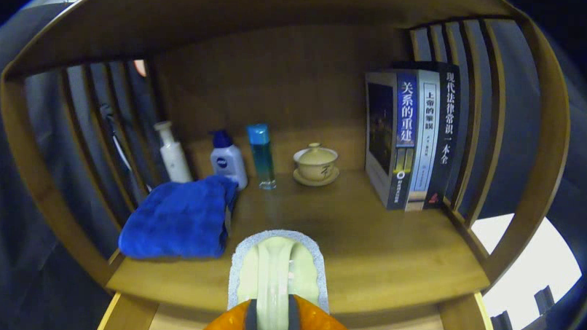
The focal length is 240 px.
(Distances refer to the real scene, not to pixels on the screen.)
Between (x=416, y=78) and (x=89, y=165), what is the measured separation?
48.4cm

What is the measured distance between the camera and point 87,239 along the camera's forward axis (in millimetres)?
223

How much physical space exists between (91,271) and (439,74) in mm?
588

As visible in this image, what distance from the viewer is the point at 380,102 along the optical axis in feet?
1.252

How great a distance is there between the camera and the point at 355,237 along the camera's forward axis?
0.327 m

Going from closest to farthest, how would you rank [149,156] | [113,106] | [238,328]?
[238,328] < [113,106] < [149,156]

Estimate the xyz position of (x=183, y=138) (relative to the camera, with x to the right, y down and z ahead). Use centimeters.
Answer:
(-25.7, -8.0, 52.2)

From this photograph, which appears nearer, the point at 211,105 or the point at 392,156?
the point at 392,156

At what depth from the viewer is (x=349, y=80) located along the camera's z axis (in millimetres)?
462

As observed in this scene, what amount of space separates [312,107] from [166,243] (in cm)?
39.9

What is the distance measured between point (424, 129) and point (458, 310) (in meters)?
0.309

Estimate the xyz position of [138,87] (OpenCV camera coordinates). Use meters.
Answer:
(-0.309, -0.201, 0.395)

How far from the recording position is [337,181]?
0.505m

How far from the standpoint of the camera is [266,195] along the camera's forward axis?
469 millimetres

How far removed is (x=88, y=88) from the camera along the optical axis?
25.1 cm

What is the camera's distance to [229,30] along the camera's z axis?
0.399 metres

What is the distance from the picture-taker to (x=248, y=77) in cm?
46.2

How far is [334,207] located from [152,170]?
367 millimetres

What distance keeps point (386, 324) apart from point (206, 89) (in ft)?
1.988

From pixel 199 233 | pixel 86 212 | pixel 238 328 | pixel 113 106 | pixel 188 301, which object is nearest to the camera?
pixel 238 328

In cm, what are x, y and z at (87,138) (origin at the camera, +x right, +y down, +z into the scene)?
(-30.6, -6.5, 26.0)

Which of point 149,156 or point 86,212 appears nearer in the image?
point 149,156

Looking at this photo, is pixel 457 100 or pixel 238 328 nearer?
pixel 238 328
